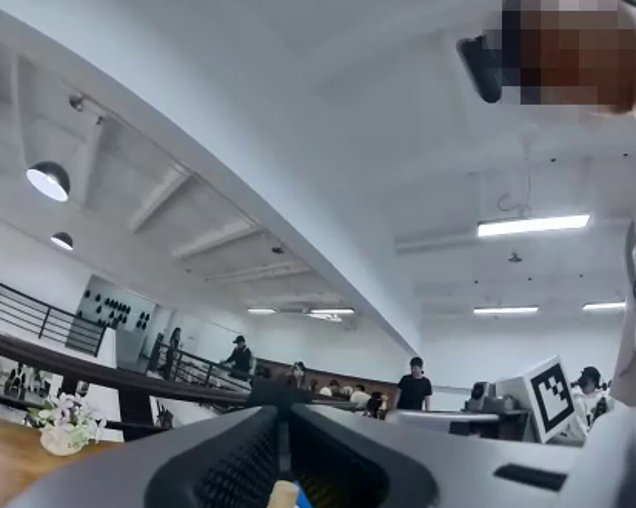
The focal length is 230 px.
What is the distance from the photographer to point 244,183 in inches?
52.69

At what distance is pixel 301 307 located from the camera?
20.613 feet

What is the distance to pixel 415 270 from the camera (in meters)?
4.527

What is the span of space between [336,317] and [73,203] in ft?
24.534

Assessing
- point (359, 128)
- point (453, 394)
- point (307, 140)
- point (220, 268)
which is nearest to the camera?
point (307, 140)

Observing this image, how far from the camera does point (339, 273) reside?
87.48 inches

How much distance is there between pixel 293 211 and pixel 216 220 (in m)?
3.363

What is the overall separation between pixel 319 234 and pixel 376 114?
1.480 metres

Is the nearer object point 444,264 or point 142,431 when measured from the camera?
point 142,431

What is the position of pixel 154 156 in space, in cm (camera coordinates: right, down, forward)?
(-249.2, -164.4, 302.9)

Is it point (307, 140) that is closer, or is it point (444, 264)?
point (307, 140)

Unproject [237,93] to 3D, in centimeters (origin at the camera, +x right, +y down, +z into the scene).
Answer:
(-51.0, -114.2, 141.6)

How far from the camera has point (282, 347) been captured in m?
6.825

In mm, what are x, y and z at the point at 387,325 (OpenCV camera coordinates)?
(1097, 1087, 3487)

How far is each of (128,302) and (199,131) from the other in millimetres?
7199

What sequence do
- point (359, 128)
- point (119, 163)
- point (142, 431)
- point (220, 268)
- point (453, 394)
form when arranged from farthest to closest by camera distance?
1. point (220, 268)
2. point (453, 394)
3. point (119, 163)
4. point (359, 128)
5. point (142, 431)

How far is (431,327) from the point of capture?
5654 millimetres

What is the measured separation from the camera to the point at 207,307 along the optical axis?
6580 mm

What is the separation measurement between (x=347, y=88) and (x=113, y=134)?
11.098 ft

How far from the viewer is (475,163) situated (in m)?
2.543

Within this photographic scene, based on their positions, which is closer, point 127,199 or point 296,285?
point 127,199

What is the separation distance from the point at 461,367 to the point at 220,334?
6697mm

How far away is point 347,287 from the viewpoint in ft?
8.113
